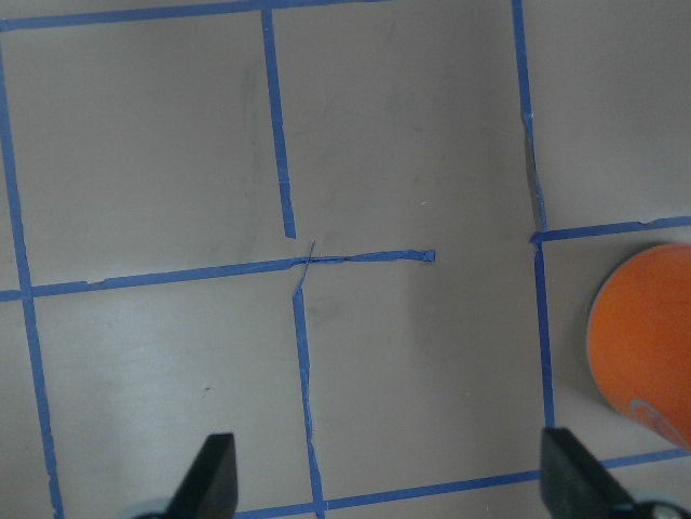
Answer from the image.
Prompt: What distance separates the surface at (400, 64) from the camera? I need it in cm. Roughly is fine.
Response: Approximately 47 cm.

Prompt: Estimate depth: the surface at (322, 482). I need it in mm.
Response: Approximately 478 mm.

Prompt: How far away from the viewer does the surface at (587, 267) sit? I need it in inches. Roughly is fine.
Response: Approximately 19 in.

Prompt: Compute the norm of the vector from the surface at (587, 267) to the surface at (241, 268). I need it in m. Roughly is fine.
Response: Approximately 0.33 m.

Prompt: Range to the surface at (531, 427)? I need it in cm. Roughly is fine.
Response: Approximately 49 cm.

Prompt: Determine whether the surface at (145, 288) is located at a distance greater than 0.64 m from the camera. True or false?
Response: False.

